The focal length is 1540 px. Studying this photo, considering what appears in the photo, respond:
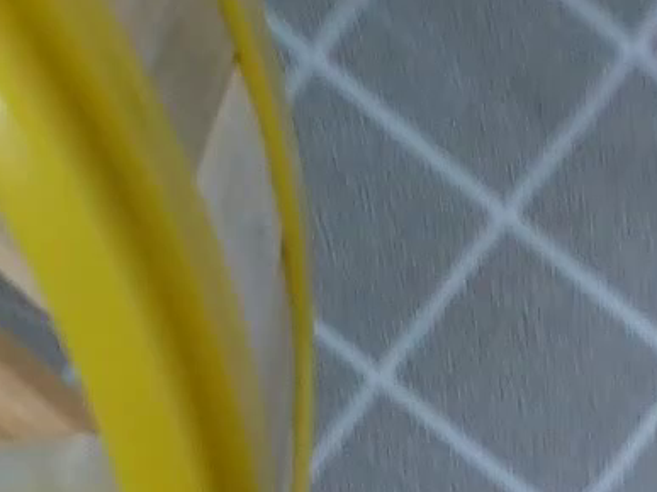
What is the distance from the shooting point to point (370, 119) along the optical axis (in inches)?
11.57

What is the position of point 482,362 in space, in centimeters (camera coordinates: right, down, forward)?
(3.0, 2.2, 30.2)

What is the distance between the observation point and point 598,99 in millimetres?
300

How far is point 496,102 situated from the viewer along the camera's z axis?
29.7 centimetres

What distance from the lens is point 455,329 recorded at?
0.301 m

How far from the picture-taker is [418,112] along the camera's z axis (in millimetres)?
295

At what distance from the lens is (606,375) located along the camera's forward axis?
30.6 cm

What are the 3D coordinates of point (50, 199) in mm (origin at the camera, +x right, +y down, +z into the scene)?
(-13, -2, 73)

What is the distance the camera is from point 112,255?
0.243 feet

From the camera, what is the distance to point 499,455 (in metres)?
0.305

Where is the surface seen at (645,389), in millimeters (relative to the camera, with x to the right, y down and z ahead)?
(61, 28, 307)

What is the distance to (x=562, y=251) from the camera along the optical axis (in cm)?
30.2

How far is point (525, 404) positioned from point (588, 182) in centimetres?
4.5
